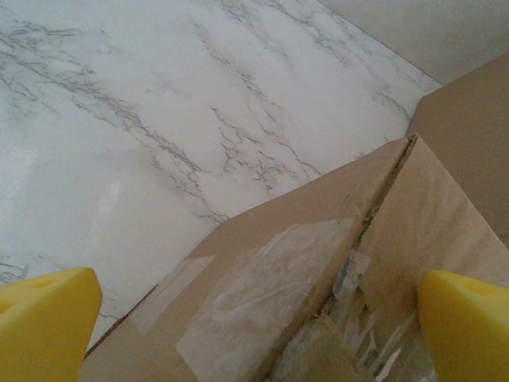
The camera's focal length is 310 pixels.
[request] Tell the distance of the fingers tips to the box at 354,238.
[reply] My estimate: 0.035 meters.
